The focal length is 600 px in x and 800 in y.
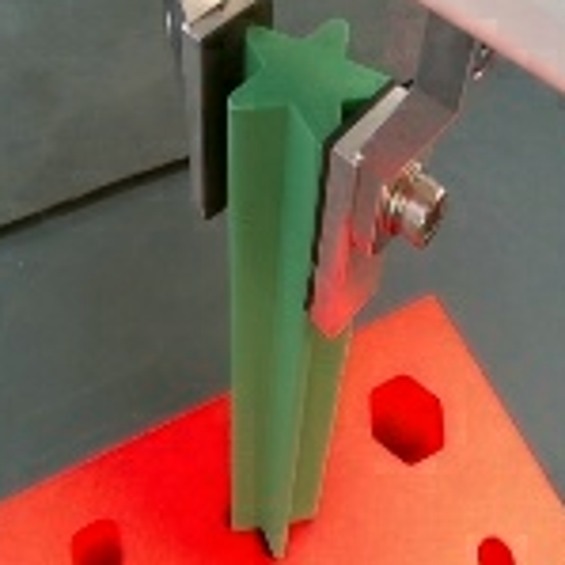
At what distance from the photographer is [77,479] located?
0.775 ft

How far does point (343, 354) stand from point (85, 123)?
0.27 m

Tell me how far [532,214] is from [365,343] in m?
0.19

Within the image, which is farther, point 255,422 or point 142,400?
point 142,400

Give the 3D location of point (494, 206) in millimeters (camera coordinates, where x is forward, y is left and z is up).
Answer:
(418, -143, 38)

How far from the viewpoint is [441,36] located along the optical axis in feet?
0.34

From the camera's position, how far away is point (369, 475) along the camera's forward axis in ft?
0.82

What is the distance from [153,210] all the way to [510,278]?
0.753 ft

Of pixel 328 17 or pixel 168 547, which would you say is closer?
pixel 168 547

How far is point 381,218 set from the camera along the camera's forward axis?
0.11 m

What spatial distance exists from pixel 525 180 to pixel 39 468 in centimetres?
35.0

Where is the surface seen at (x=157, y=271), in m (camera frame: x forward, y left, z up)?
(0.361, 0.077, 0.005)

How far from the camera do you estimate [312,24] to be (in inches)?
17.06

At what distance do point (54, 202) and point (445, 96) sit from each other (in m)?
0.32

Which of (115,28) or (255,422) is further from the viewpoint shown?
(115,28)

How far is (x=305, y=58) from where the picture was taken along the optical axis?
0.13 m

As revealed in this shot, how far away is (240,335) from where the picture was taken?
159mm

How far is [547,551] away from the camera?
0.24 metres

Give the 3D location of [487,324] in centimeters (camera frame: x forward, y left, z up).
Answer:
(36.4, -12.2, -1.9)

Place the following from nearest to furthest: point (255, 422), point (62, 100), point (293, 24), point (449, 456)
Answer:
point (255, 422), point (449, 456), point (62, 100), point (293, 24)

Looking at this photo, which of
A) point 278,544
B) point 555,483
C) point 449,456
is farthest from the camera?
point 555,483

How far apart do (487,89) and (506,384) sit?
8.46 inches

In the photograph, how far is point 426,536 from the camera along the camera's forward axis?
0.24 meters
